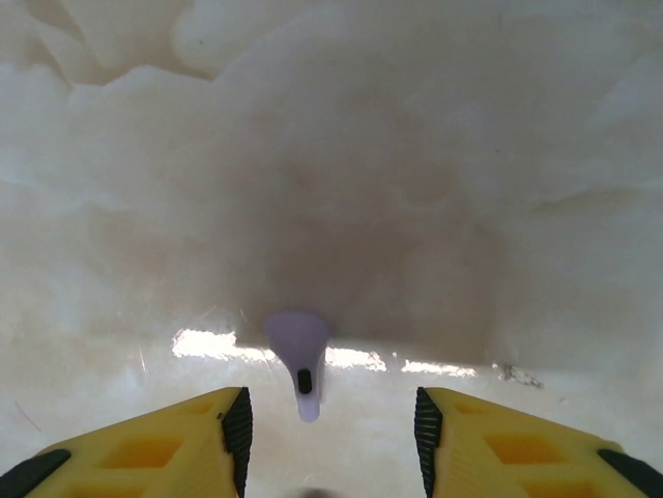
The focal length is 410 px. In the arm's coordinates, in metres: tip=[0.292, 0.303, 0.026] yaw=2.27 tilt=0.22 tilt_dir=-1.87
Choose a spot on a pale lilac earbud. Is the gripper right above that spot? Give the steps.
Pale lilac earbud: at (299, 361)
Where the gripper would land: (341, 368)
Gap right in the image ≈ -0.010 m
Gap up in the image ≈ 0.003 m
Image right, in the arm's axes = (cos(yaw), sin(yaw)) = (cos(2.27), sin(2.27)) = (-0.644, 0.765)
Image up, in the arm's axes = (-sin(yaw), cos(yaw)) = (-0.765, -0.644)
Move = gap right × image right + gap up × image up = -0.010 × (-0.644, 0.765) + 0.003 × (-0.765, -0.644) = (0.004, -0.010) m
New position = tip + move = (0.292, 0.303) + (0.004, -0.010) = (0.296, 0.293) m
Length of the move = √(0.004² + (-0.010)²) = 0.011 m
Lined up (within 0.02 m)? 0.011 < 0.02, so yes
